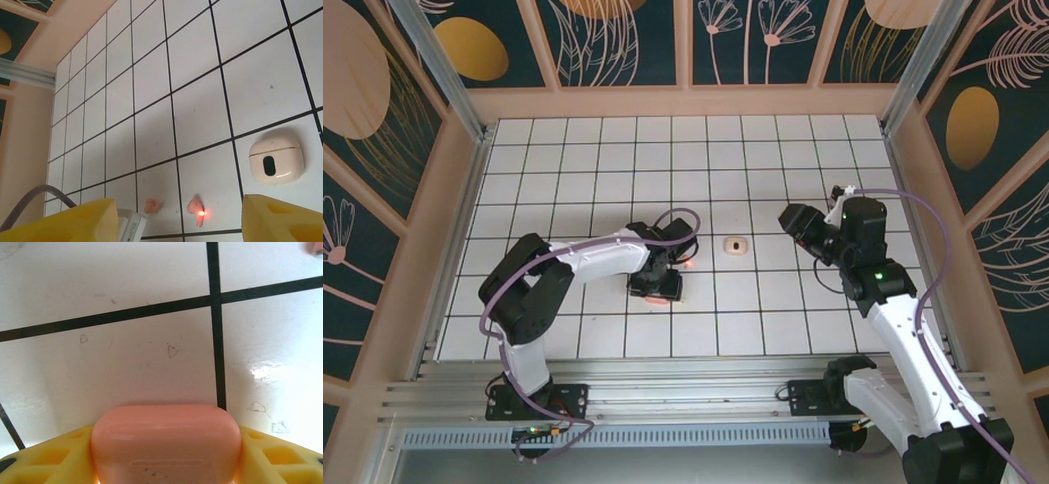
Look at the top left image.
Q: How far in front of the tool tip does the small red glow located at (201, 214) sit along the gripper's pointing direction, ignoring sideways offset, in inches?
A: Only counting the approach direction, the small red glow located at (201, 214) is forward of the fingertip plane by 7.7 inches.
Q: Report the horizontal and vertical correction that brings the gripper in line with the small red glow located at (201, 214). (in inches)
A: The end effector points straight at the small red glow located at (201, 214) after shifting 1.3 inches right and 8.3 inches down.
